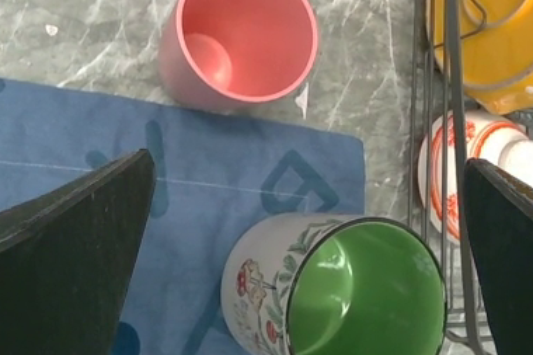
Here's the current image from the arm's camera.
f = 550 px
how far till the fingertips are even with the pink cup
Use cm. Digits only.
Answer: 18.3
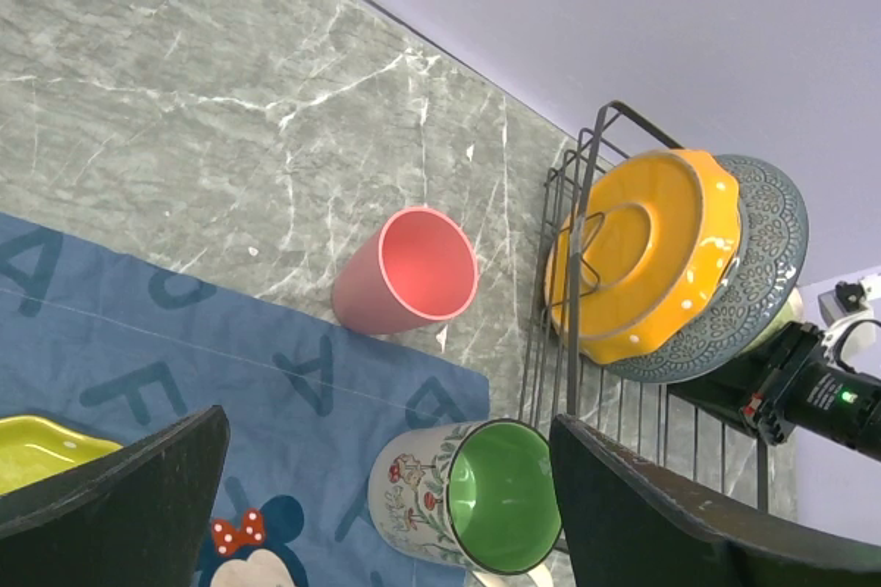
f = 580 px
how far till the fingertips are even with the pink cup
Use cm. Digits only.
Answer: 24.8
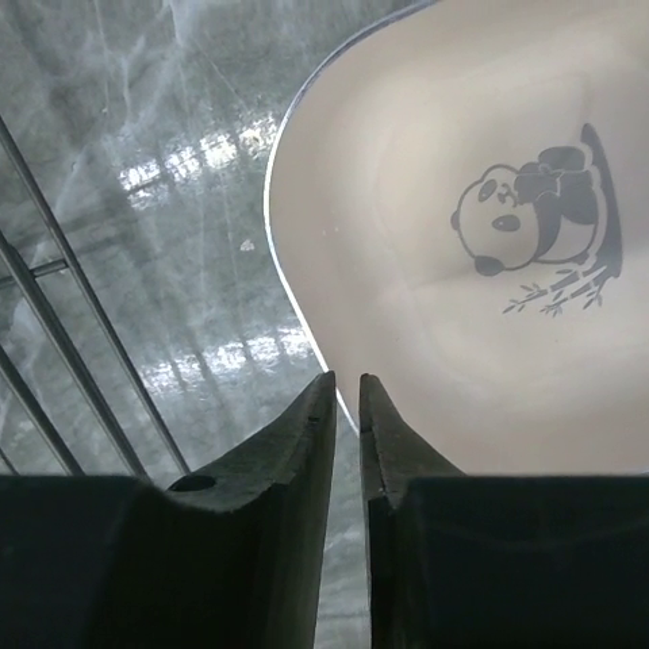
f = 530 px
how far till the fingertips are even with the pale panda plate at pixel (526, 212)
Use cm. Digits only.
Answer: 4.9
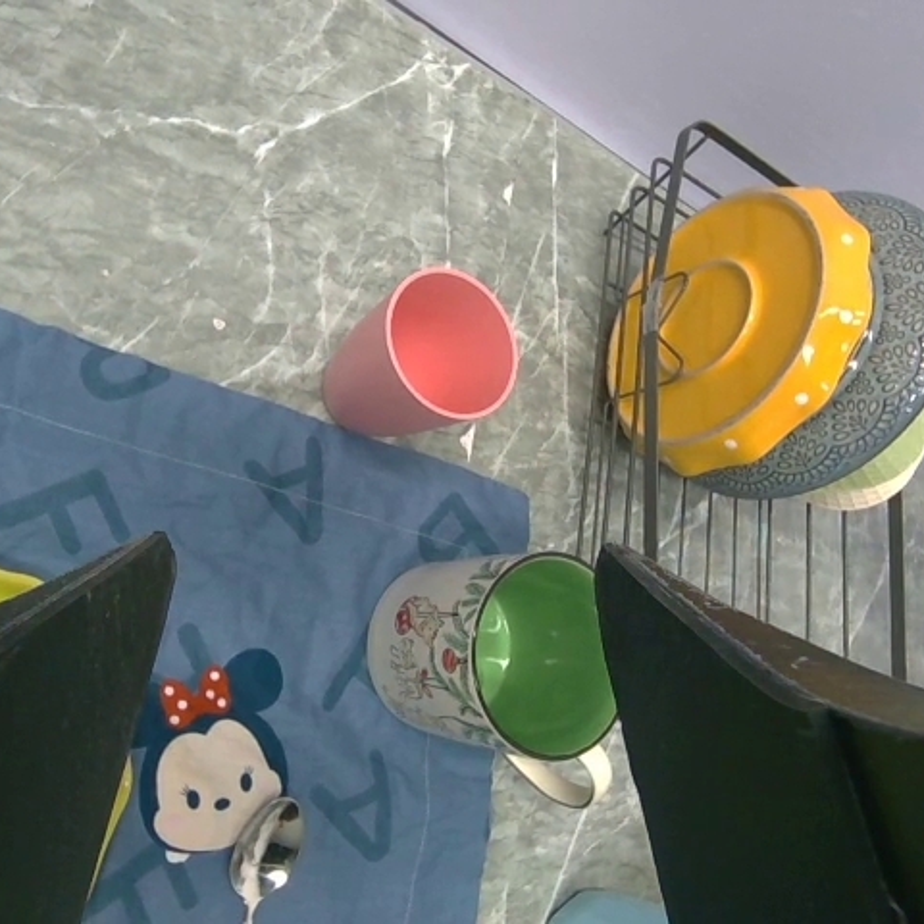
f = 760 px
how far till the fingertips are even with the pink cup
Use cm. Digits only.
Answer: 24.4
